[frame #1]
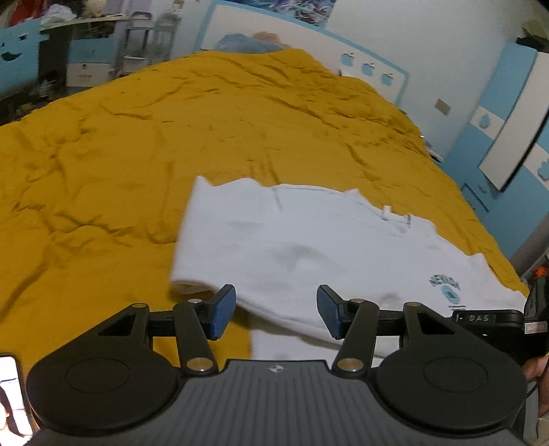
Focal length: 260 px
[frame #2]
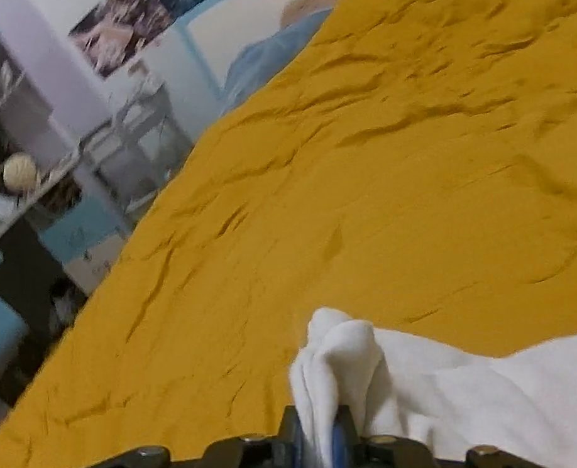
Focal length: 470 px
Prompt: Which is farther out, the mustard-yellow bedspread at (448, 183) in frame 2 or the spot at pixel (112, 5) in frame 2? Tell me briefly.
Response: the spot at pixel (112, 5) in frame 2

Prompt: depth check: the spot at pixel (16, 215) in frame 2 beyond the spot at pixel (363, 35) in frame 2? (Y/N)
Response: Y

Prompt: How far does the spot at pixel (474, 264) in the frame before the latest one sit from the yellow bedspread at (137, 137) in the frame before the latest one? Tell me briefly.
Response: Around 79.5 cm, point to point.

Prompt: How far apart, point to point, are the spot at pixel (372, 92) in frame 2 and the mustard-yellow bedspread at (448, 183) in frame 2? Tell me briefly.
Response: Roughly 50.8 cm in a straight line.

